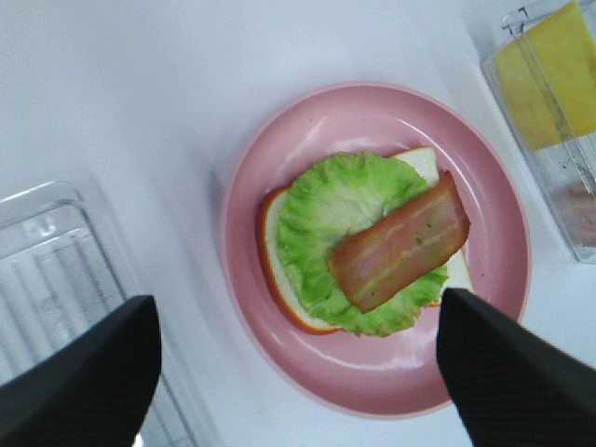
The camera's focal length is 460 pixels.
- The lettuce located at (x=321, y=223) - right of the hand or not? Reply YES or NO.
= YES
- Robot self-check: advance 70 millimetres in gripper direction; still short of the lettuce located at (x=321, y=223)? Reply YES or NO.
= YES
